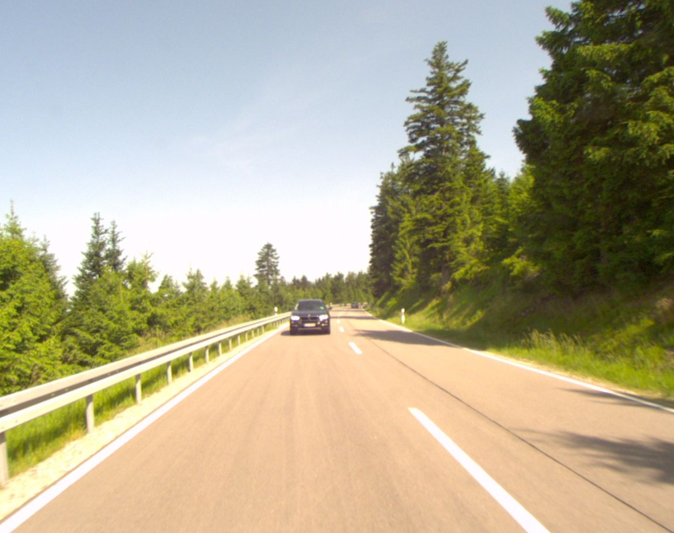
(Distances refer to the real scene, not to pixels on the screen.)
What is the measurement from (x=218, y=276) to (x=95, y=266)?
138 ft

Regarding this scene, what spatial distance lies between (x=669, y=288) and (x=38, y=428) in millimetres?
15280

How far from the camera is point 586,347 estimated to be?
14735 mm

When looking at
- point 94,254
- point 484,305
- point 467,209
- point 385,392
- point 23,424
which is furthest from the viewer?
point 467,209

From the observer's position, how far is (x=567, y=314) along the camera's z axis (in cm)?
1805

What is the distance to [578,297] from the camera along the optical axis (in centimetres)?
1898

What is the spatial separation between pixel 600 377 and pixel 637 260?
17.0 ft

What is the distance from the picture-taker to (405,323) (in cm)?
3466

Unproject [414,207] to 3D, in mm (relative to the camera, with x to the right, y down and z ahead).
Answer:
(10532, -8065, 74367)

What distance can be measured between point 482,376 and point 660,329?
16.1 feet

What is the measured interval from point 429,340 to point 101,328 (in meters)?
18.5

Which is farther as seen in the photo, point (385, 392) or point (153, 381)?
point (153, 381)

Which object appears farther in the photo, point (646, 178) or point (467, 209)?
point (467, 209)

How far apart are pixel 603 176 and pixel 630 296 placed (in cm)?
361

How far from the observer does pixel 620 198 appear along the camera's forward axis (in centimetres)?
1512

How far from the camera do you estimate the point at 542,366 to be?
13101 millimetres

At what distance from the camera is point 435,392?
901 cm

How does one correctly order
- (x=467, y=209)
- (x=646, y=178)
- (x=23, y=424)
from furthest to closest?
1. (x=467, y=209)
2. (x=646, y=178)
3. (x=23, y=424)

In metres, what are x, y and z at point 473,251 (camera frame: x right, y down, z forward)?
(12.15, -1.14, 47.65)

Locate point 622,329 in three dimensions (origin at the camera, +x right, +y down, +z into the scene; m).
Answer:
(7.54, 1.73, 14.17)

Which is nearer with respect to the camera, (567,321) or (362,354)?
(362,354)

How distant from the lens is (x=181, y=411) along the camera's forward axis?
7.82m

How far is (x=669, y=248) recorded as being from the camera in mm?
14025
